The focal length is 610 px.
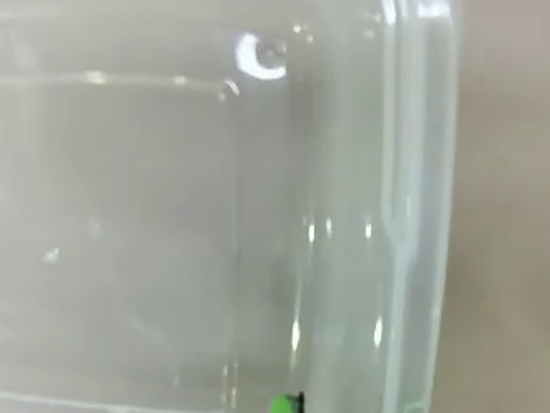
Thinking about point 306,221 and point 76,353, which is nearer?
point 306,221

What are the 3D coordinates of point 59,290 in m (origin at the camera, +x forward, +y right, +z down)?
(0.195, -0.073, 0.026)

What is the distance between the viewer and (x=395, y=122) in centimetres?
16.3

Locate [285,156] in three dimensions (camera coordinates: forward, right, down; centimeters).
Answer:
(17.3, 0.3, -1.4)

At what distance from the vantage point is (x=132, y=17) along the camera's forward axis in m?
0.171

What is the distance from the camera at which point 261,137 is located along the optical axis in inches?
6.84

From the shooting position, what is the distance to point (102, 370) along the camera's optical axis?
200 millimetres

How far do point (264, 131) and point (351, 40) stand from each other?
3.5cm

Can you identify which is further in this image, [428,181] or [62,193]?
[62,193]

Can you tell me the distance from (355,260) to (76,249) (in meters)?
0.089

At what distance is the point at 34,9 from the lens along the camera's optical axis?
6.85 inches

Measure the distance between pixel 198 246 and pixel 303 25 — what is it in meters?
0.072

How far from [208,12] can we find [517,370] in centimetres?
14.5

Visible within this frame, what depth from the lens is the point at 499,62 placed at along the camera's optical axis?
0.524 ft

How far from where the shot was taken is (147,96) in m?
0.176

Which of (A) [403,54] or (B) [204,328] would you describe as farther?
(B) [204,328]

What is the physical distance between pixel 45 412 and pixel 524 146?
0.188 meters

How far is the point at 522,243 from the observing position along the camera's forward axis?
170 millimetres

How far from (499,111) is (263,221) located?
75 mm

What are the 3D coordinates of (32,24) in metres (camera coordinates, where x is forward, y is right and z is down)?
(0.175, -0.075, -0.058)

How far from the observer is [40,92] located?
7.08 inches
